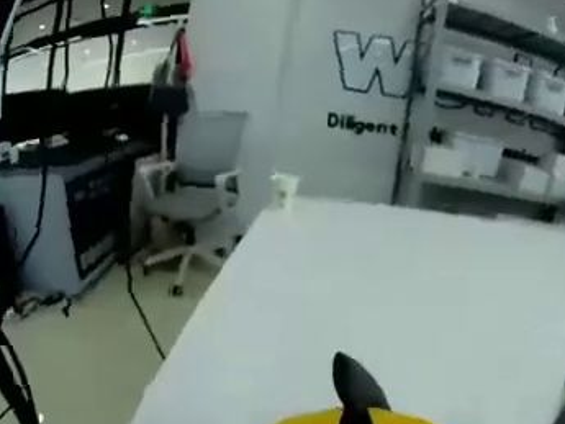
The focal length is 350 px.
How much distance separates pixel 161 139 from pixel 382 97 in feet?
5.38

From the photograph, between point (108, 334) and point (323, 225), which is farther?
point (108, 334)

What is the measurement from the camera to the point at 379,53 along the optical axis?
2368 mm

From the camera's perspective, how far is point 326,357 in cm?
36.3

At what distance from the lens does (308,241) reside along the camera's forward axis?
2.279 feet

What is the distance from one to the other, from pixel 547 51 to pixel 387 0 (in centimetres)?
130.3

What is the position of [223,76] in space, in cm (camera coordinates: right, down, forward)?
(-44.7, -95.0, 230.7)

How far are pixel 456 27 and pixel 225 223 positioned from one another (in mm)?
2155

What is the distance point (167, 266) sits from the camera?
2.23 metres

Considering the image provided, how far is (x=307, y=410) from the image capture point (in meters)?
0.29

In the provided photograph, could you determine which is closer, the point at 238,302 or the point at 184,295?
the point at 238,302

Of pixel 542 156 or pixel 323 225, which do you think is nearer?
pixel 323 225

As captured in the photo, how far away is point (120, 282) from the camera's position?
1.98 m

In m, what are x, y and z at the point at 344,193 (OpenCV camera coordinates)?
(0.480, -0.143, 2.679)

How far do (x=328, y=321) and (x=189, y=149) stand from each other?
6.486 feet

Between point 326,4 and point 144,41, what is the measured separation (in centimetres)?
183.8

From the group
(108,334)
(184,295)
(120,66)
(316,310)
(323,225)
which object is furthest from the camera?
(120,66)

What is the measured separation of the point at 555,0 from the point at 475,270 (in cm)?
311.4

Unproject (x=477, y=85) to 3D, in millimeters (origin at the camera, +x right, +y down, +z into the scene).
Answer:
(1207, -866, 1903)

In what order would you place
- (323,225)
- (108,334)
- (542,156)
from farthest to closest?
(542,156) → (108,334) → (323,225)

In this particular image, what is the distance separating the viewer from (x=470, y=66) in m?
1.78

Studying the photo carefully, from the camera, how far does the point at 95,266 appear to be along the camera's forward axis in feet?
6.27

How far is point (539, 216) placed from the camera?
2.24 m
